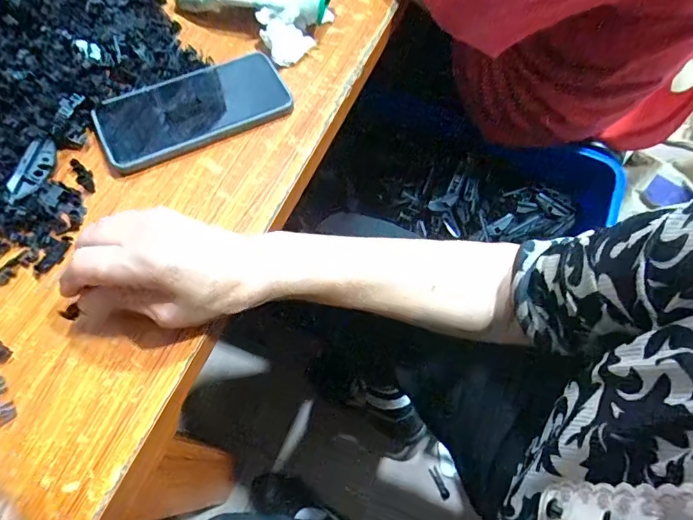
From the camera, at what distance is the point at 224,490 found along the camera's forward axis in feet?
2.481

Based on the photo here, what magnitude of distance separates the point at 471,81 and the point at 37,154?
52.4cm

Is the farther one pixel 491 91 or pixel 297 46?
pixel 491 91

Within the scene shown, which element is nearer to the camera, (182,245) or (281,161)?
(182,245)

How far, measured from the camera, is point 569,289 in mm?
309

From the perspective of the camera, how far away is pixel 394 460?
0.837 meters

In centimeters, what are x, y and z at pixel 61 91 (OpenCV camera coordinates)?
(-24.4, -14.5, 39.8)

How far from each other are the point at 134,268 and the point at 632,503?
0.981 ft

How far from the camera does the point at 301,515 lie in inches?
26.74

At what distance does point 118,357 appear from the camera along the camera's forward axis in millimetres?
319

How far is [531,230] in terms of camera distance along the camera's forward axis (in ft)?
2.539

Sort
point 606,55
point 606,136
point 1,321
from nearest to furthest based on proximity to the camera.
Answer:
point 1,321 < point 606,55 < point 606,136

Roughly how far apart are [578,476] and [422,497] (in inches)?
24.49

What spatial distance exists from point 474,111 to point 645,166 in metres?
0.377

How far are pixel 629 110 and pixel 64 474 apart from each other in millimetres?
805

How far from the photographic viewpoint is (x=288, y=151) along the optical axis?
1.323 feet

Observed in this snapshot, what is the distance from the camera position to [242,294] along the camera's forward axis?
302 mm

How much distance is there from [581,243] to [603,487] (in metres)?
0.157

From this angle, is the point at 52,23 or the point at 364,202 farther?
the point at 364,202

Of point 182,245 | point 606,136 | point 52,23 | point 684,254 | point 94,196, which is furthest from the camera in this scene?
point 606,136

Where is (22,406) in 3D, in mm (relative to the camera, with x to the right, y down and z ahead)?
(-216, 98, 307)

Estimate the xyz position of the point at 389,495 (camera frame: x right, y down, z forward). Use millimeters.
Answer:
(77, 421, 805)

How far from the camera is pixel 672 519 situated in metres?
0.203
